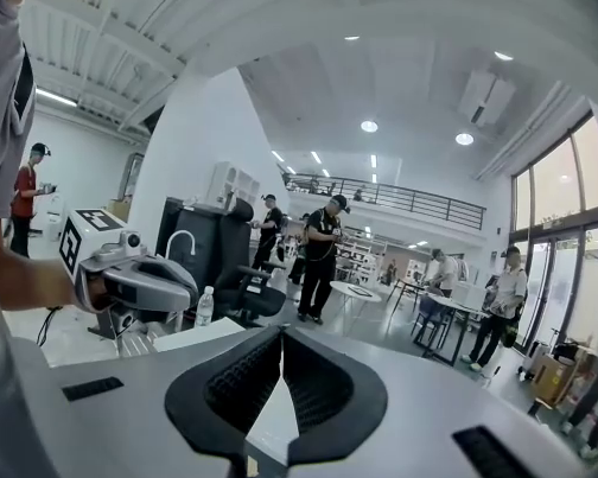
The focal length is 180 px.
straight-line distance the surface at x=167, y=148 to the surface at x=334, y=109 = 5431 mm
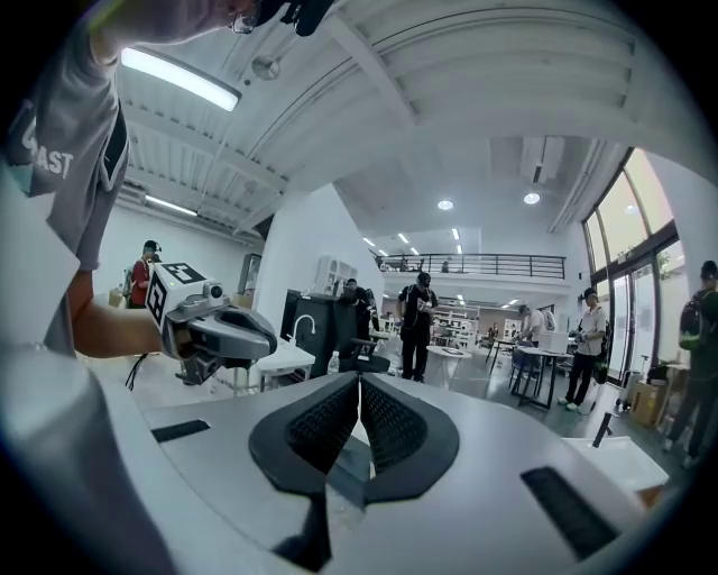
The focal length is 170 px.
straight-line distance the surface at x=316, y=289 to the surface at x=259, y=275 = 1124 mm
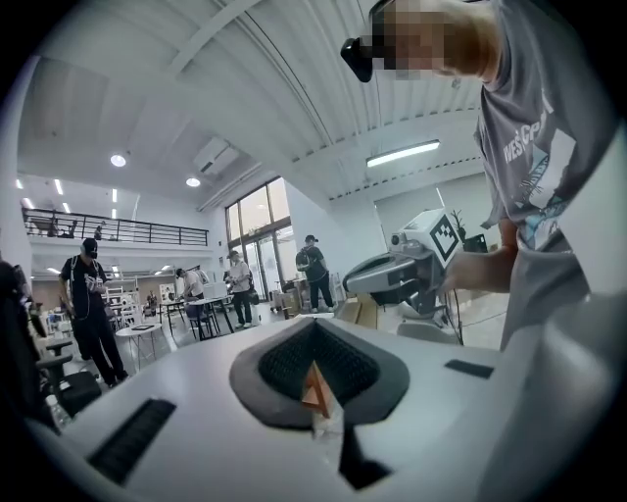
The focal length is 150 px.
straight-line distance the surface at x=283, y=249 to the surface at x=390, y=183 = 3675 mm
